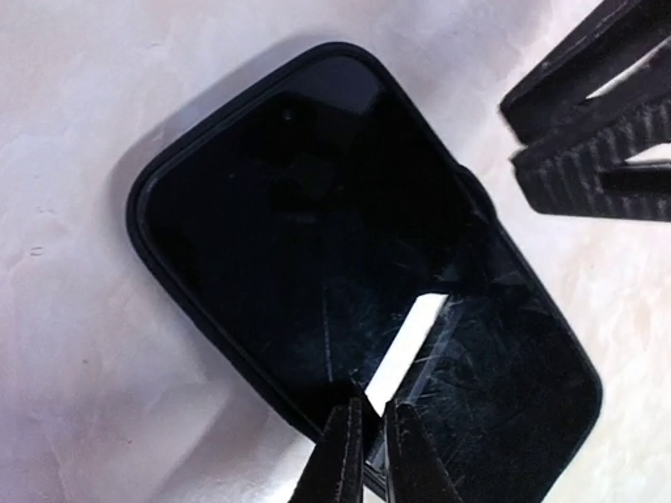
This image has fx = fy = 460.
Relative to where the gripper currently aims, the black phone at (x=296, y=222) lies 2 cm left and 4 cm up.
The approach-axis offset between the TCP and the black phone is 3 cm.
